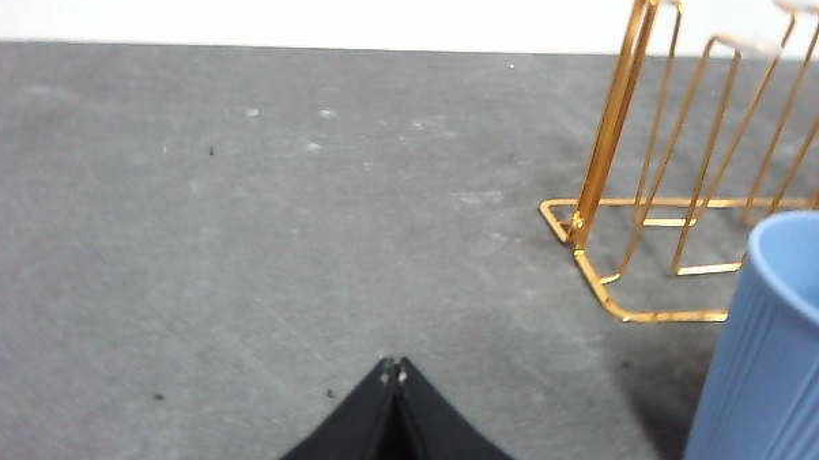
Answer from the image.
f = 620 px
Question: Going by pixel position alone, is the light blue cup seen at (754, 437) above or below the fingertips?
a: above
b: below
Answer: b: below

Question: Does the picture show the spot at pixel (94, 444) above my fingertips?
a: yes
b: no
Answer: b: no

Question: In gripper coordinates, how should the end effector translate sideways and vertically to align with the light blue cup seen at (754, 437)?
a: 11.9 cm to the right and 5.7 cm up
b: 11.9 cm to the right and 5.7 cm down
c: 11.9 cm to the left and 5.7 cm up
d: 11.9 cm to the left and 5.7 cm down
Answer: b: 11.9 cm to the right and 5.7 cm down

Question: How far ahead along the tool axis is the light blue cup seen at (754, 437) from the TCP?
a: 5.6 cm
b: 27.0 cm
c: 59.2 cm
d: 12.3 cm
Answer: a: 5.6 cm

